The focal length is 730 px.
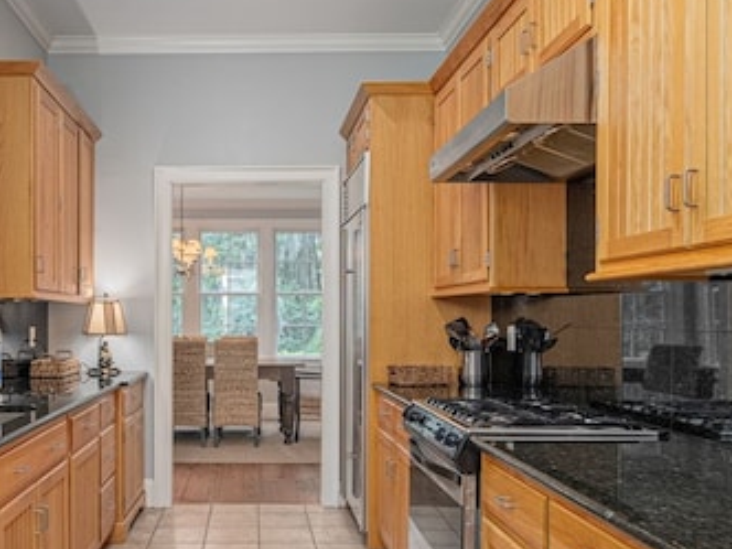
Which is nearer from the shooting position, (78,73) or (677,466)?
(677,466)

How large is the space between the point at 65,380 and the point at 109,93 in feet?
6.83

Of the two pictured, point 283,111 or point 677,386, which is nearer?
point 677,386

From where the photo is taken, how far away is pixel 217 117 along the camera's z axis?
15.5ft

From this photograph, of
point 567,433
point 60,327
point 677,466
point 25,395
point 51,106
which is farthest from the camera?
point 60,327

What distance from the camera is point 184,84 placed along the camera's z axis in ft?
15.5

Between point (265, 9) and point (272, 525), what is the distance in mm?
3014

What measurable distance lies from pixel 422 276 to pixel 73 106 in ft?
6.97

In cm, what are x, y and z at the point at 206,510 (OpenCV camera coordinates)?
(-101, 150, 447)

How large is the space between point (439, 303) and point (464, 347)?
1.10 ft

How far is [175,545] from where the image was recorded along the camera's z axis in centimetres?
374

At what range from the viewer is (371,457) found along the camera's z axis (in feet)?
12.6

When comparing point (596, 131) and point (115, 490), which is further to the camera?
point (115, 490)

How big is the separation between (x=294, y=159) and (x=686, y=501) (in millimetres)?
3696

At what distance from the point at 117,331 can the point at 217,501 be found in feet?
4.37

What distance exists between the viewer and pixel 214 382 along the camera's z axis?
6.73m

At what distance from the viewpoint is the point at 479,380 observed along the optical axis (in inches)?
143

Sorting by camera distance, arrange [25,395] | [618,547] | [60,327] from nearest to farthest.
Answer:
[618,547] < [25,395] < [60,327]

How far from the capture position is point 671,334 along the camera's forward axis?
2.55 m

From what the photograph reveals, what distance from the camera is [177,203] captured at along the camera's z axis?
842 cm

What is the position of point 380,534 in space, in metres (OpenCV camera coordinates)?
(0.07, 1.34, 3.73)

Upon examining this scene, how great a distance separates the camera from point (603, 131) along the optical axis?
216cm

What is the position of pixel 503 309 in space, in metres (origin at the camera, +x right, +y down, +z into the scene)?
(0.69, 0.19, 3.95)
